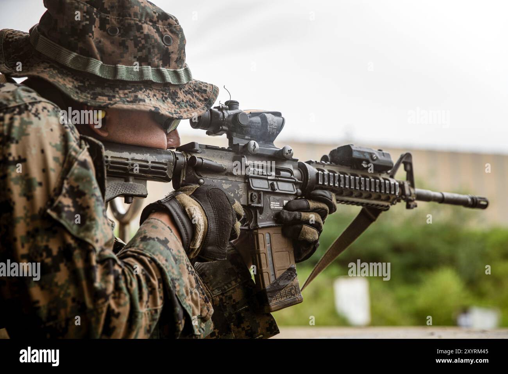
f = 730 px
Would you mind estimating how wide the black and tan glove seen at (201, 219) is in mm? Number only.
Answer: 109
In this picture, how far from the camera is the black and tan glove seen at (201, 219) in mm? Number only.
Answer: 922
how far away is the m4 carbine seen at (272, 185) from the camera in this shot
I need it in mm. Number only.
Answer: 1146
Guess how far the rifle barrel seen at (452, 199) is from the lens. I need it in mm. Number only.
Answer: 1485
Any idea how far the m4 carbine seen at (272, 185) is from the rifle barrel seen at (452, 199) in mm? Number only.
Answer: 508
